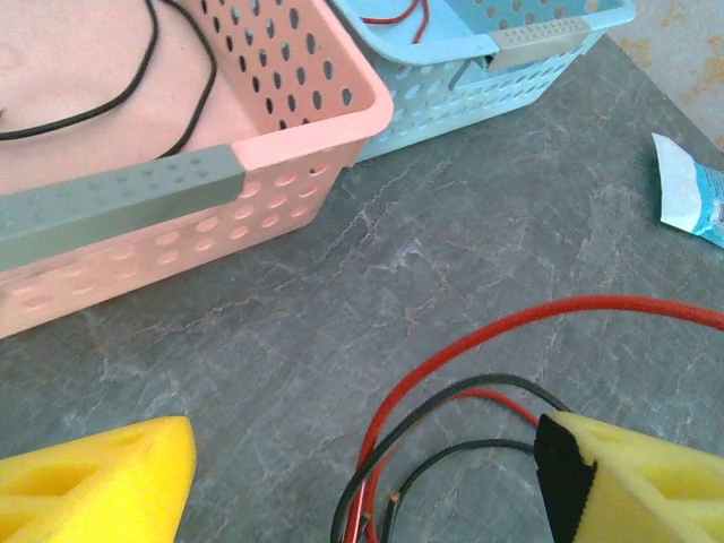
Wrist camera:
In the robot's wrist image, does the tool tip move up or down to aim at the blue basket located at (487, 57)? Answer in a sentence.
To point right at the blue basket located at (487, 57), the image-frame shift for the gripper is up.
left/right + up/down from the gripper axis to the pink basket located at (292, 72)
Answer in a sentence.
The alignment correction needed for the pink basket located at (292, 72) in the tool frame is 0.032 m to the left and 0.066 m up.
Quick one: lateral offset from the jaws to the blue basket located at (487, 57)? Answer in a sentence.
The horizontal offset in the image from the tool tip to the blue basket located at (487, 57) is 0.055 m to the right.
